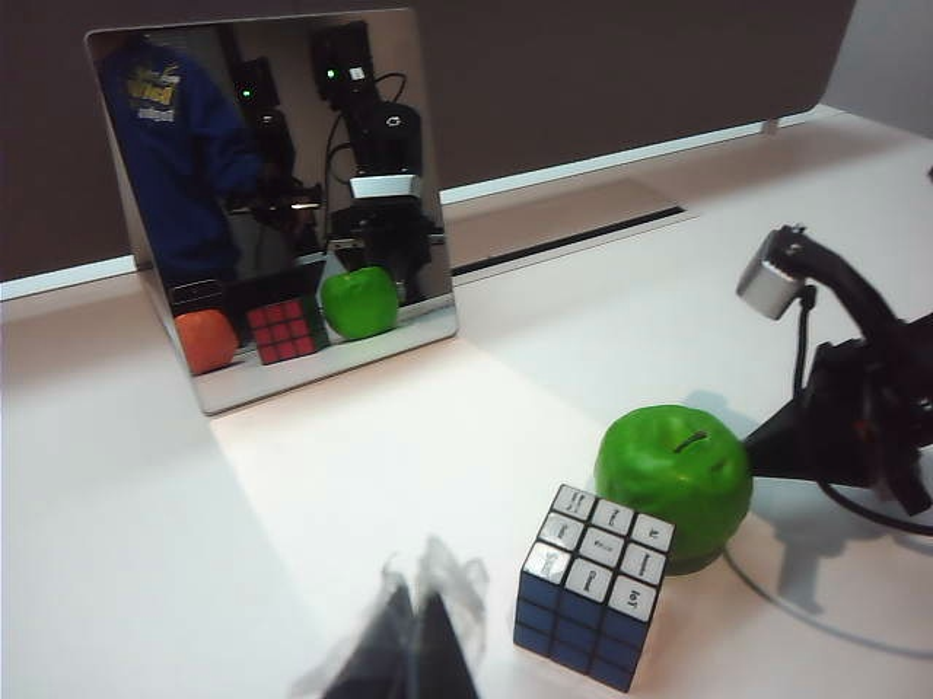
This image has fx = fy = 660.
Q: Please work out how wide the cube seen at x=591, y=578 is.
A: Close to 5.5 cm.
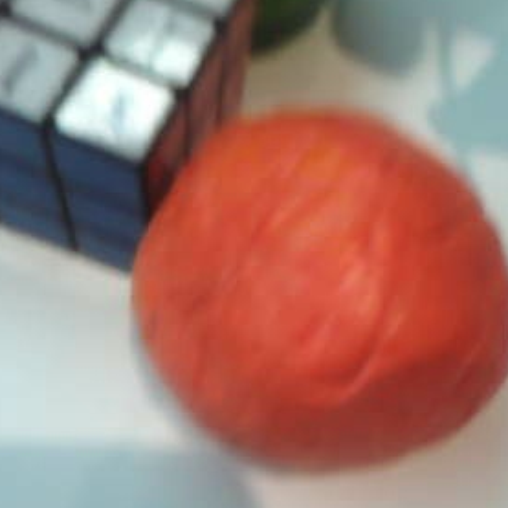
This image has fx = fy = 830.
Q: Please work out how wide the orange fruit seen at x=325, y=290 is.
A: Close to 7.2 cm.
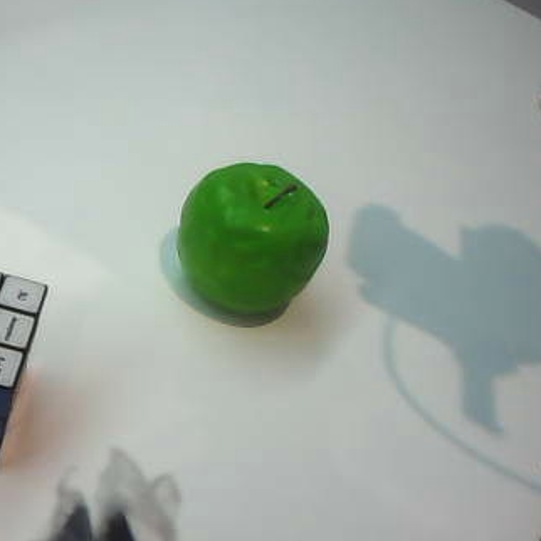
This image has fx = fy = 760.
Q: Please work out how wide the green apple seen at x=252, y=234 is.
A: Close to 8.1 cm.
